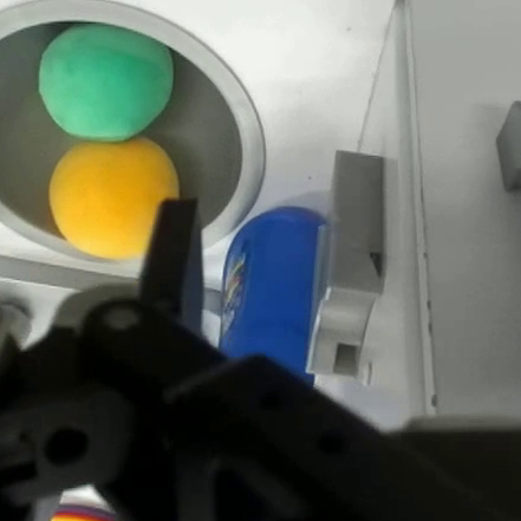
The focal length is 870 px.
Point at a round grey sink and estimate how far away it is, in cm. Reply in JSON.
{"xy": [213, 121], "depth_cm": 42.4}
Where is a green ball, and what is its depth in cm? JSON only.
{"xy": [108, 83], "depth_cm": 41.5}
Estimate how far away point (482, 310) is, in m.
0.225
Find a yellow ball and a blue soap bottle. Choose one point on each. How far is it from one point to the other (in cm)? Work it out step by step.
Yellow ball: at (114, 193), depth ≈ 42.9 cm
Blue soap bottle: at (275, 281), depth ≈ 38.1 cm
Offset in the image plane ≈ 8.8 cm
Depth offset = 42.9 - 38.1 = 4.8 cm
Distance = √(offset in the image plane² + depth offset²) = √(8.8² + 4.8²) = 10.0 cm
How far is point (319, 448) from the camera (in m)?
0.085
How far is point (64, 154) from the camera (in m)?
0.446
